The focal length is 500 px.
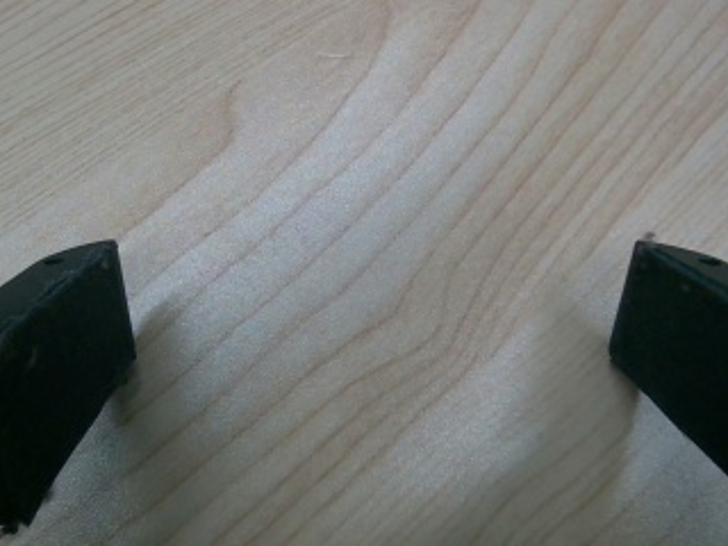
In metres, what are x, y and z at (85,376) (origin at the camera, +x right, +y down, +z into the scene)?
(-0.041, 0.015, 0.071)

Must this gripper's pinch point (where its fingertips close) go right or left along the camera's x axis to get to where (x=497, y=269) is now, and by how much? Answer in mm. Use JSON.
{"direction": "right", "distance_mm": 24}

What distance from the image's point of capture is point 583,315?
102 mm

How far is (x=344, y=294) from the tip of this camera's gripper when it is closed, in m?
0.01

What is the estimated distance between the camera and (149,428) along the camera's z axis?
0.09m

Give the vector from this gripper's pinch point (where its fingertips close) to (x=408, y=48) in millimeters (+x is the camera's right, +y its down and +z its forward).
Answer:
(7, -59, 13)

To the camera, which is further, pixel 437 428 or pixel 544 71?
pixel 544 71

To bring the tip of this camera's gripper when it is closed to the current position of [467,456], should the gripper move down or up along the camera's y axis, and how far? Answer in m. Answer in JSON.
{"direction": "down", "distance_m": 0.031}

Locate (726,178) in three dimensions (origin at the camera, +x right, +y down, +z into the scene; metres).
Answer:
(0.083, -0.022, 0.117)

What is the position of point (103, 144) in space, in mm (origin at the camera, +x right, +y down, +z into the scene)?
(-60, -29, 110)

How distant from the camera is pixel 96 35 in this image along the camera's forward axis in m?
0.12

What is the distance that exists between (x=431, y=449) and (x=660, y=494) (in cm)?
4.1

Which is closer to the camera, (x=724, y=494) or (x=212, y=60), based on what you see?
(x=724, y=494)

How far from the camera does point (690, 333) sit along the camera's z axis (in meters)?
0.07

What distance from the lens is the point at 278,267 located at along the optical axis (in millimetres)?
101

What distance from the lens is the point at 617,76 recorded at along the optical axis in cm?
12.6

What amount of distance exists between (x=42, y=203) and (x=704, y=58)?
0.16 metres

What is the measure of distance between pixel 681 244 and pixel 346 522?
9.0 cm

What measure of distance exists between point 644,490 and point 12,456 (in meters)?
0.10

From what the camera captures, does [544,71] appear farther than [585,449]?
Yes

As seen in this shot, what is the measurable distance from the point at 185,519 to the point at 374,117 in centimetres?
9.2

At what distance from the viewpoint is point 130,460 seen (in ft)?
0.28

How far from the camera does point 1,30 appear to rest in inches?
4.72

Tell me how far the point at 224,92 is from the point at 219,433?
0.258 ft

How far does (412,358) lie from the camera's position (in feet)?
0.32
